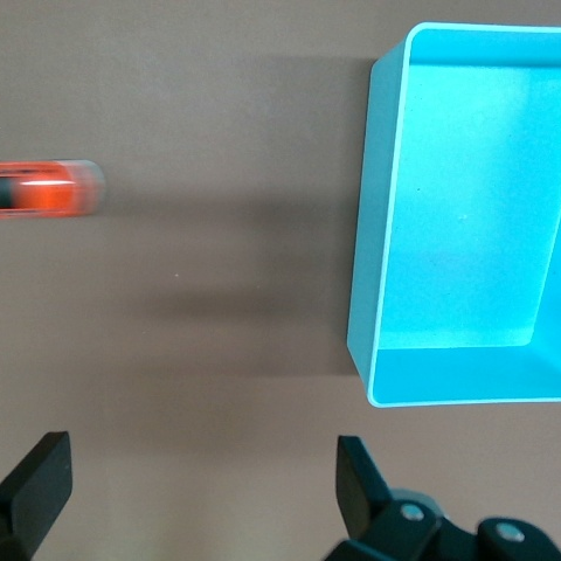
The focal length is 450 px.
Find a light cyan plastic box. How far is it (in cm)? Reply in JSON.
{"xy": [480, 283], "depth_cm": 49.6}
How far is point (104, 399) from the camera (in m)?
0.51
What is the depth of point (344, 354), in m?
0.51
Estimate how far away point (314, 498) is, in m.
0.57
